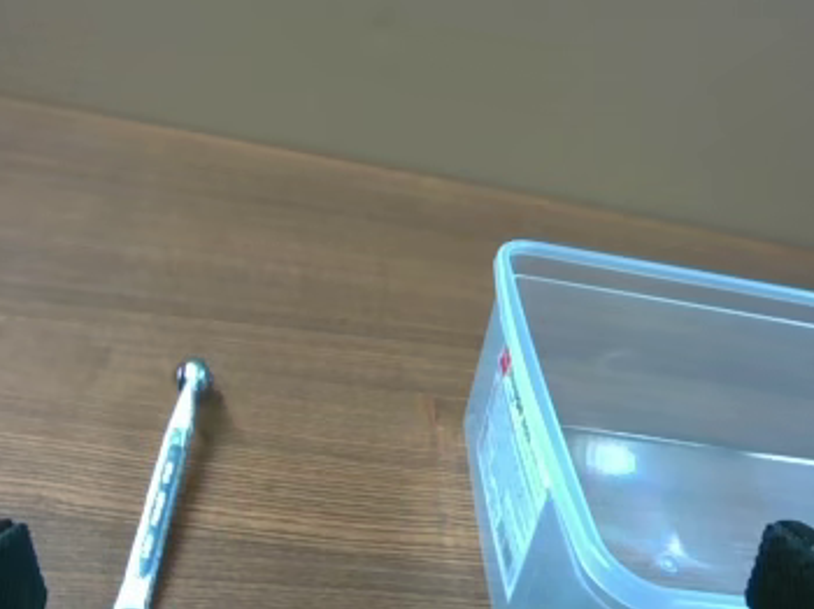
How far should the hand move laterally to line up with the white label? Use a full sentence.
In the left-right direction, the white label is displaced from the claw by 38 millimetres right.
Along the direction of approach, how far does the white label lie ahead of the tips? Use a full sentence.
Ignoring sideways offset, the white label is ahead of the fingertips along the approach axis by 151 millimetres.
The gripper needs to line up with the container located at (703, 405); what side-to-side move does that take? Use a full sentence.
Lining my fingers up with the container takes a sideways move of 152 millimetres right.
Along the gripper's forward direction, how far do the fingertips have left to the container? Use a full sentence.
Looking down the gripper's axis, the fingertips are behind the container by 246 millimetres.
